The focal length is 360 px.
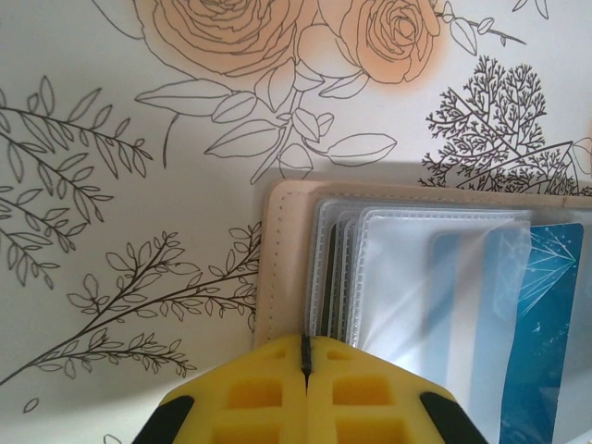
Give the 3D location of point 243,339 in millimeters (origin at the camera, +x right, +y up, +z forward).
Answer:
(-15, -31, 97)

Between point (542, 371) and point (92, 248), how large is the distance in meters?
0.13

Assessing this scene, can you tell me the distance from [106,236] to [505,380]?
11.8 cm

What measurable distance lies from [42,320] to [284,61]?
79 millimetres

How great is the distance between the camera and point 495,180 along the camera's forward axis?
0.11 m

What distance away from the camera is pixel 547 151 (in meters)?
0.12

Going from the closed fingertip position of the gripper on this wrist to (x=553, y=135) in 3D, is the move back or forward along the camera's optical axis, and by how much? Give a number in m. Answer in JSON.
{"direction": "forward", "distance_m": 0.025}

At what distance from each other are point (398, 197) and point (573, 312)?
6.9 cm

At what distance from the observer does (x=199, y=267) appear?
0.287ft

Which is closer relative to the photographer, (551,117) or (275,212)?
(275,212)

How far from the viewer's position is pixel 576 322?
115 millimetres

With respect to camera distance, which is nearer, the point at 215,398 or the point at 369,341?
the point at 215,398

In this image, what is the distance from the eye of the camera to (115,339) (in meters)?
0.08

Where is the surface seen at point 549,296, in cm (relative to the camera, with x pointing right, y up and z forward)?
(7.4, -2.2, 10.6)

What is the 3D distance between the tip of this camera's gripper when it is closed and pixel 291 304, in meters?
0.01

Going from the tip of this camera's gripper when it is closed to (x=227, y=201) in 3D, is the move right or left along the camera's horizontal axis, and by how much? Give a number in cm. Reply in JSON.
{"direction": "left", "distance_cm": 1.9}

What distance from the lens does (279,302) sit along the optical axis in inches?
3.84

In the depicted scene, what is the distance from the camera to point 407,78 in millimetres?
94

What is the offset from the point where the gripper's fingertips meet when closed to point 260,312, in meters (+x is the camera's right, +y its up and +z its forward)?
(-0.012, 0.010, 0.003)

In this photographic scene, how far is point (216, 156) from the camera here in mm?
82

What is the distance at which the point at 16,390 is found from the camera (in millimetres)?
80

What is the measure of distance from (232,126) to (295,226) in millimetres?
29

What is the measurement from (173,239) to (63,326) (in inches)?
1.21

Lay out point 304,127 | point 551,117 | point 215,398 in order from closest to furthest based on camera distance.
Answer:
point 215,398, point 304,127, point 551,117

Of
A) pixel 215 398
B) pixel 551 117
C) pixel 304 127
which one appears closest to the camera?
pixel 215 398

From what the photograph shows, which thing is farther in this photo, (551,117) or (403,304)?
(551,117)

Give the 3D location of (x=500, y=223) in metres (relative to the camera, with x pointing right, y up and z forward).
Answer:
(0.053, 0.000, 0.094)
